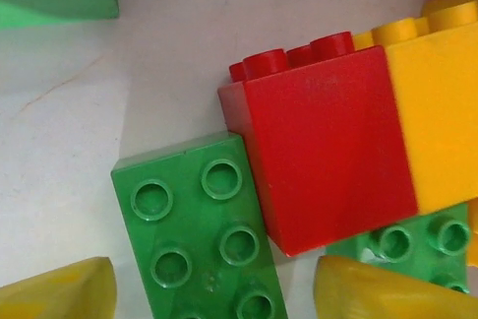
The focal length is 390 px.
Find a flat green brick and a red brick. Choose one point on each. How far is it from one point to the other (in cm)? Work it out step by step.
Flat green brick: pixel (203, 260), depth ≈ 9.0 cm
Red brick: pixel (327, 153), depth ≈ 8.1 cm
Difference in the image plane ≈ 3.6 cm
Depth difference = 9.0 − 8.1 = 0.9 cm
Total distance = √(difference in the image plane² + depth difference²) = √(3.6² + 0.9²) = 3.7 cm
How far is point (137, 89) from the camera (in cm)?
10.5
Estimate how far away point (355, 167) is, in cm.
8.2
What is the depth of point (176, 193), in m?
0.09
